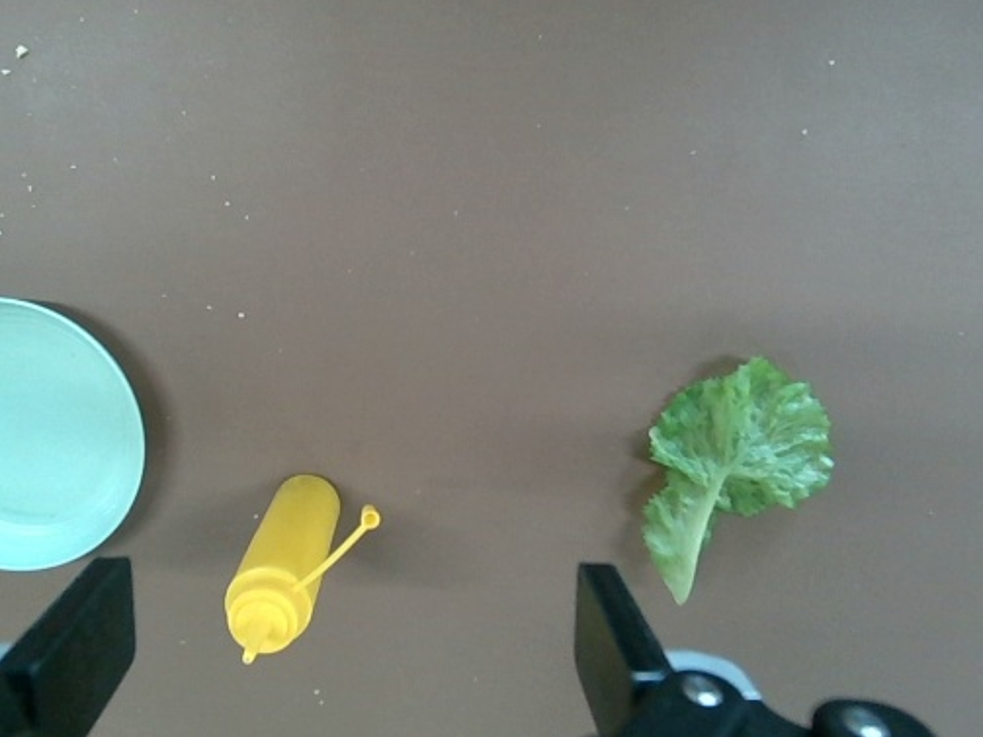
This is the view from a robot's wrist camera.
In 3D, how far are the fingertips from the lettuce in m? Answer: 0.417 m.
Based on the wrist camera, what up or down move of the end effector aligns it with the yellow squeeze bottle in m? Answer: 0.120 m down.
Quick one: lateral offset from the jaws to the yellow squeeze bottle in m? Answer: 0.061 m left.
